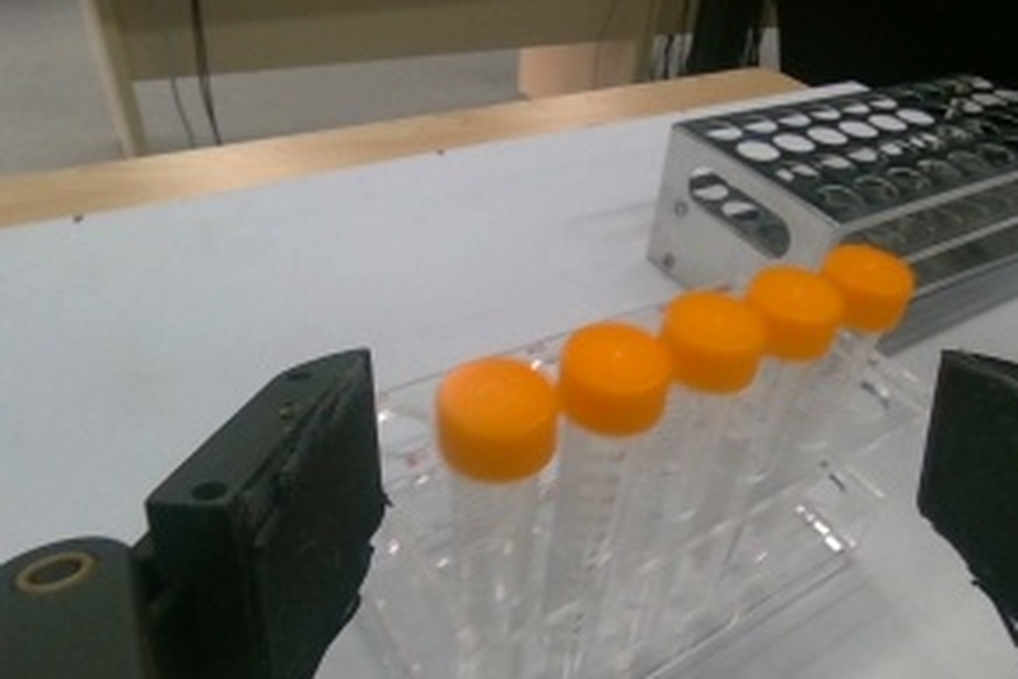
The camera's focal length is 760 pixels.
Quick check: width of the orange cap at (495, 400)?
-> 1.9 cm.
